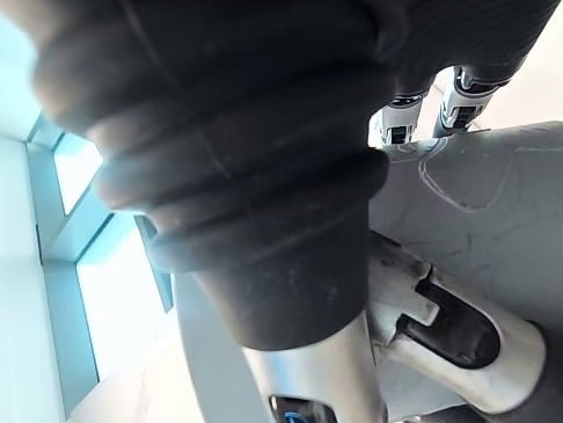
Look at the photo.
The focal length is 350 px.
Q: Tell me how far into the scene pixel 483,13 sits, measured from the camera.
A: It's roughly 75 mm from the lens.
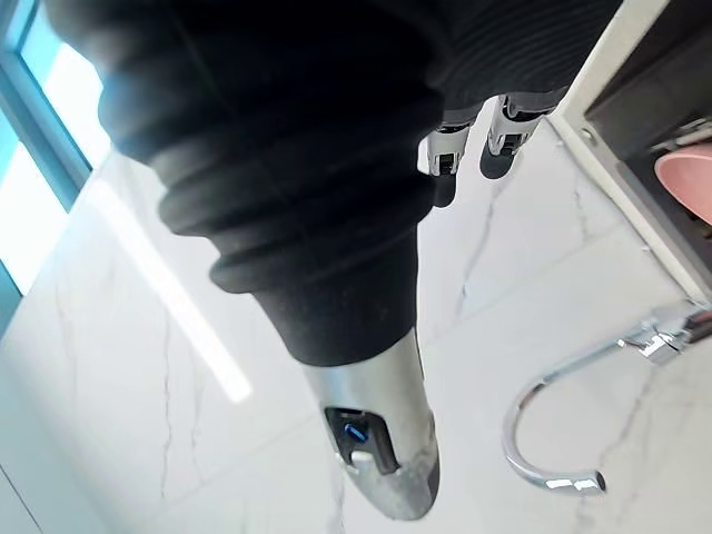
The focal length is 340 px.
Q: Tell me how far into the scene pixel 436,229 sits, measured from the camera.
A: It's roughly 521 mm from the lens.
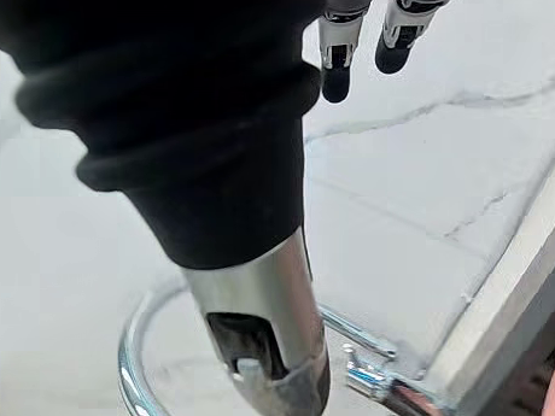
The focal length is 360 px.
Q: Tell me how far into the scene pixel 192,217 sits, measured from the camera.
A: It's roughly 60 mm from the lens.
